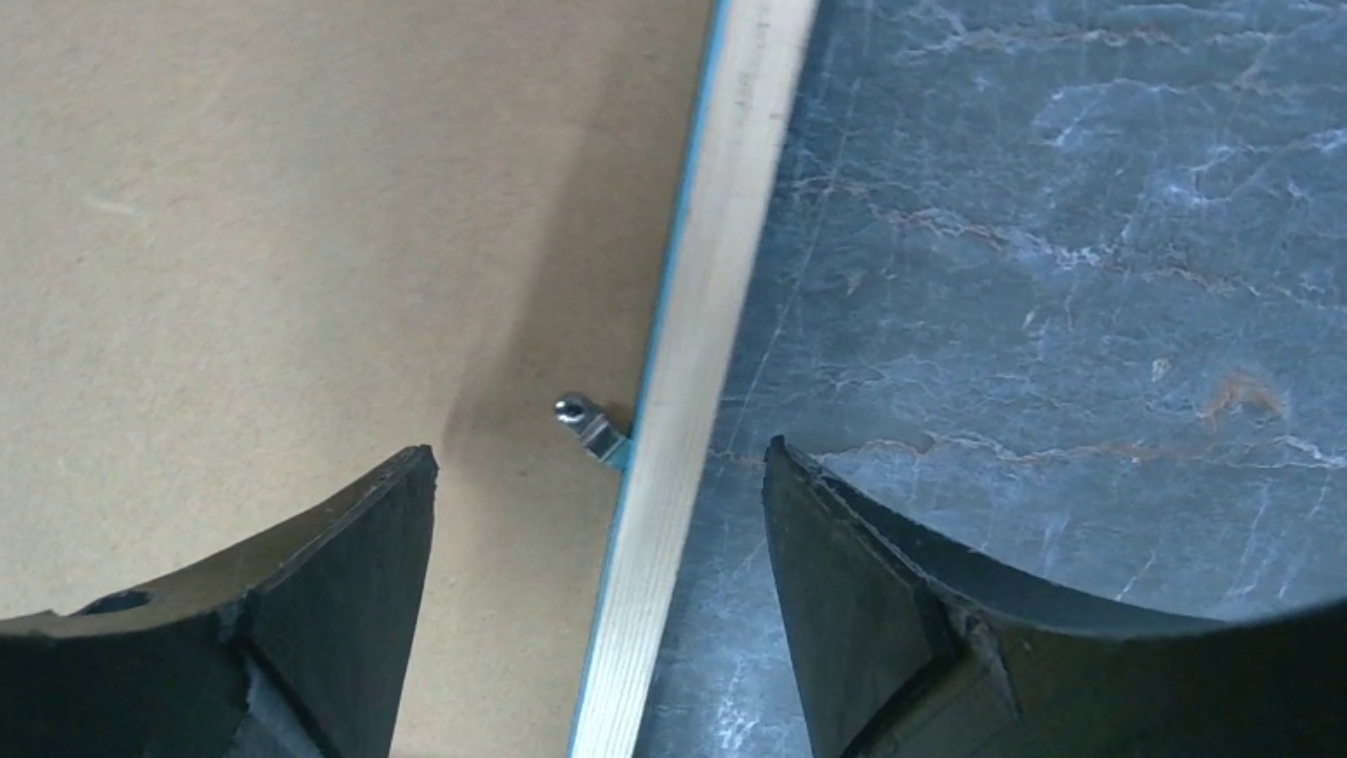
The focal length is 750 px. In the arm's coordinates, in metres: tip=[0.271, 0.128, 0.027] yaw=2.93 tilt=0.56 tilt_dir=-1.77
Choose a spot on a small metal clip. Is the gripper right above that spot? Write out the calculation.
Small metal clip: pixel (576, 409)
Spot straight below the gripper: (599, 434)
Offset right in the image ≈ -0.005 m
Offset up in the image ≈ 0.005 m
Image right, in the arm's axes = (cos(yaw), sin(yaw)) = (cos(2.93), sin(2.93)) = (-0.978, 0.210)
Image up, in the arm's axes = (-sin(yaw), cos(yaw)) = (-0.210, -0.978)
Move = offset right * image right + offset up * image up = -0.005 * (-0.978, 0.210) + 0.005 * (-0.210, -0.978) = (0.004, -0.006) m
Target = tip + move = (0.271, 0.128) + (0.004, -0.006) = (0.275, 0.122) m
Length of the move = sqrt(0.004^2 + (-0.006)^2) = 0.007 m
Lined up (within 0.02 m)? 0.007 < 0.02, so yes
